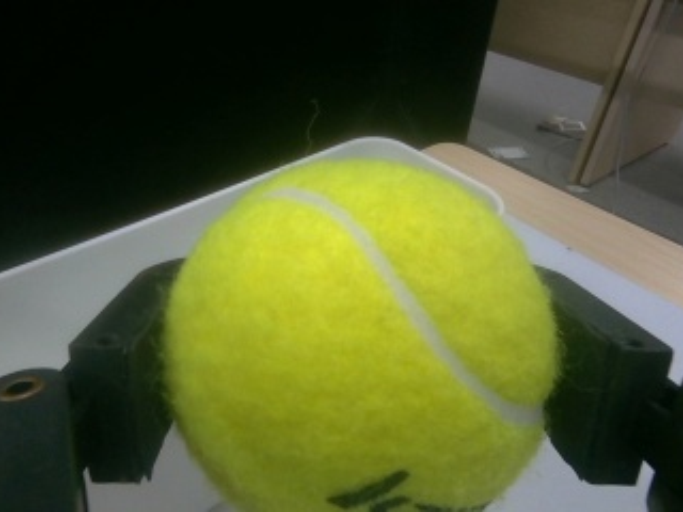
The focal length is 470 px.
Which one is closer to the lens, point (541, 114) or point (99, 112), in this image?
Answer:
point (99, 112)
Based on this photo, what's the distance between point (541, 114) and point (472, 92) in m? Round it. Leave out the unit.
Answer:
1.0
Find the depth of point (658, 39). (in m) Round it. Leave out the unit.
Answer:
1.4
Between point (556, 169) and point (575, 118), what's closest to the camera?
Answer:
point (556, 169)
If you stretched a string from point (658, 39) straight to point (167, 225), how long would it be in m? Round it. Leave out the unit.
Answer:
1.6
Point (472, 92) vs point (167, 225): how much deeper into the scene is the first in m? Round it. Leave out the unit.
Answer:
1.1
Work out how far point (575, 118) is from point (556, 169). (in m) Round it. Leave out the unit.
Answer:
0.5
